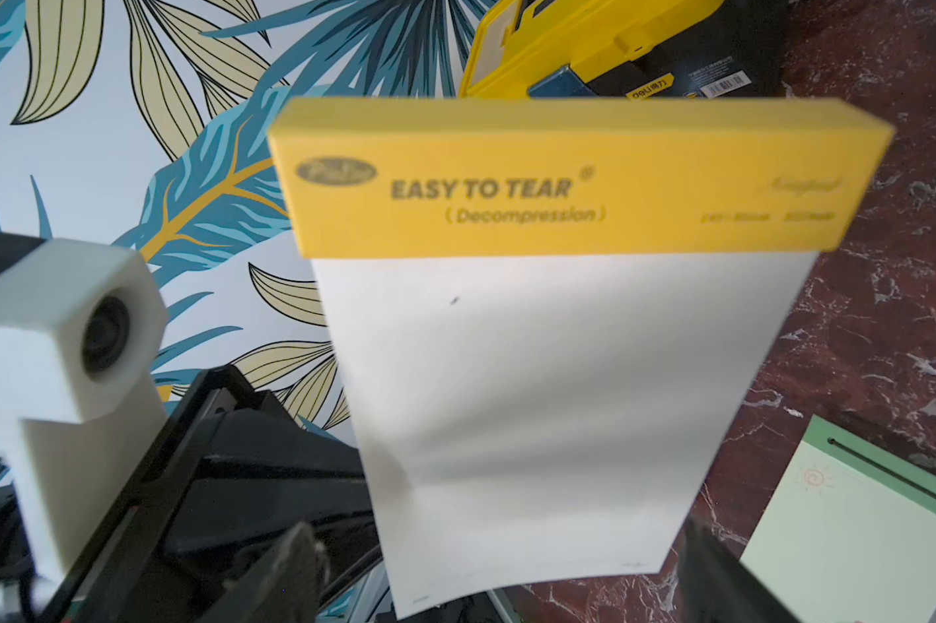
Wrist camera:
- Wrist-cam up/down from the tool axis toward the yellow back cover at pixel (405, 175): Up.
- the yellow back cover at pixel (405, 175) left-right relation to gripper: Left.
